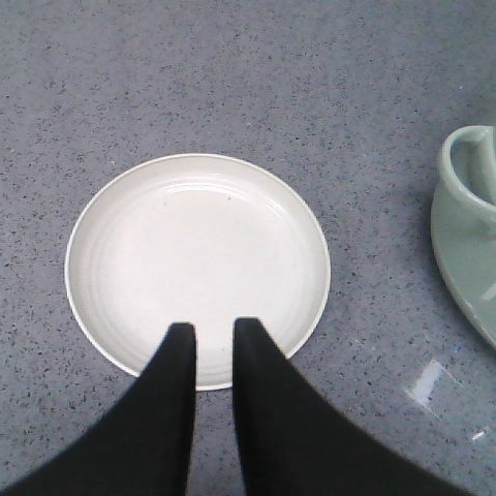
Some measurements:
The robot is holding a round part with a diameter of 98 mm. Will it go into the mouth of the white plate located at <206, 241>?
Yep
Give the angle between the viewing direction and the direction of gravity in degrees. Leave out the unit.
30
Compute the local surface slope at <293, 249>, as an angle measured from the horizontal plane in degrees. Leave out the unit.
24
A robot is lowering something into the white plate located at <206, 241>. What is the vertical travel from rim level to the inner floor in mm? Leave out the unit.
20
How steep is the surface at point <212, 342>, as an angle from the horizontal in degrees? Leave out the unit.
5
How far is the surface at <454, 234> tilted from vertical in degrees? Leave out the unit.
1
